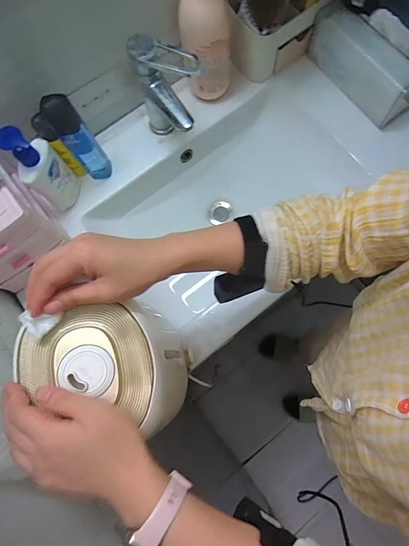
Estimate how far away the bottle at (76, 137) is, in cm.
53.6
